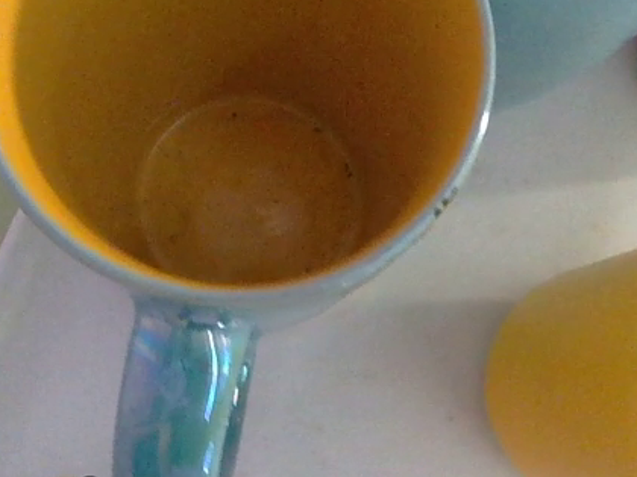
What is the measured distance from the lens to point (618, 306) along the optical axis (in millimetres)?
127

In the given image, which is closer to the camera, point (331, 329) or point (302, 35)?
point (302, 35)

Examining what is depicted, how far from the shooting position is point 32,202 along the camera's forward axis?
89 millimetres

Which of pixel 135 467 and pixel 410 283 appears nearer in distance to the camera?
pixel 135 467

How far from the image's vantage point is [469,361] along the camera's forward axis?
8.06 inches

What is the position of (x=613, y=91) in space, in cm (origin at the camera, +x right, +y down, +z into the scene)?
(11.2, -5.6, 22.9)

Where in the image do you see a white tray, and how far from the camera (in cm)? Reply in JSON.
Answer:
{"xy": [372, 438], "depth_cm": 19.7}

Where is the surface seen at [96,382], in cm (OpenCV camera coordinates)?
(-7.3, 4.7, 19.3)

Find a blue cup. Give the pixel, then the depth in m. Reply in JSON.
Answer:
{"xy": [235, 105], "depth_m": 0.205}

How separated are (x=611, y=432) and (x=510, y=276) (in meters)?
0.097

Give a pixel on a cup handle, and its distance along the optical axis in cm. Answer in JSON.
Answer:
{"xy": [182, 423], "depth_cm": 9.7}

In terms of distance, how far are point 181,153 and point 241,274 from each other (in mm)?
46

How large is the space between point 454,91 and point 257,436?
13.3 cm

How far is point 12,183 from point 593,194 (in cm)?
19.8

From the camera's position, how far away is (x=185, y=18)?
0.152m

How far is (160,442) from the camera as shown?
3.81 inches

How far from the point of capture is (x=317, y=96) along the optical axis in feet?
0.631

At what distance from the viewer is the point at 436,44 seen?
115mm

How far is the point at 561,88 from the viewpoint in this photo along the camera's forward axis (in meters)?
0.227

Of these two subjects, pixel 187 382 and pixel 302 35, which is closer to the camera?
pixel 187 382
